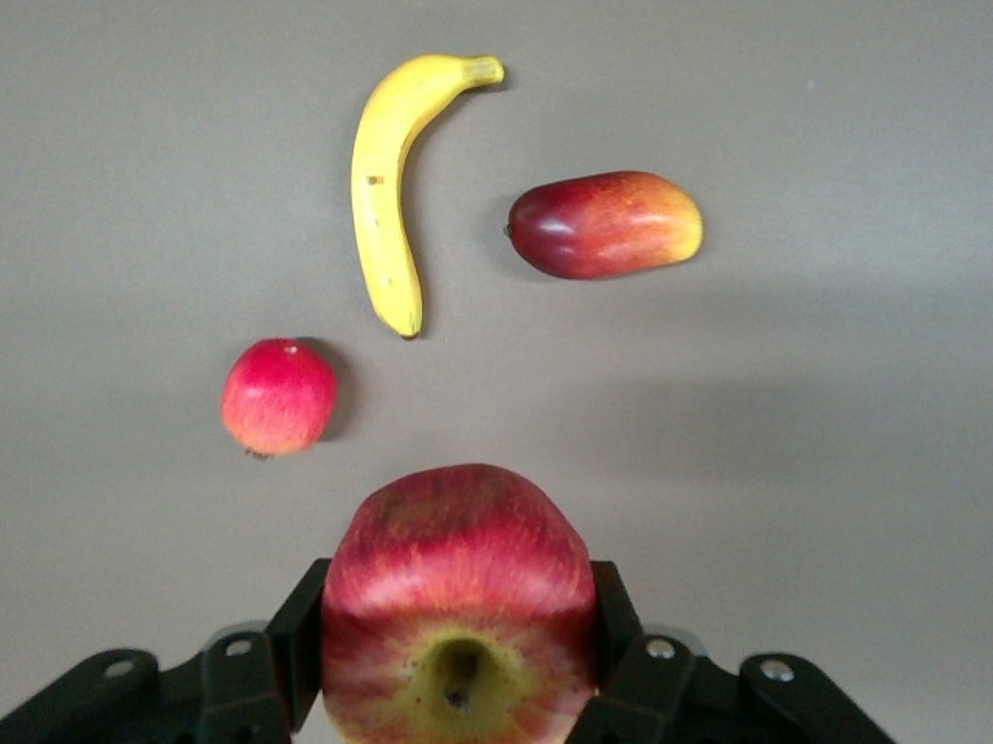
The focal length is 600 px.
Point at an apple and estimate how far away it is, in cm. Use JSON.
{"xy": [460, 597], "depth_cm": 12.3}
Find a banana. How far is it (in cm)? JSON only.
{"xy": [425, 84], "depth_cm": 37.8}
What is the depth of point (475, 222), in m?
0.421
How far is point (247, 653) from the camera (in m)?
0.110
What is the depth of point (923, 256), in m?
0.401
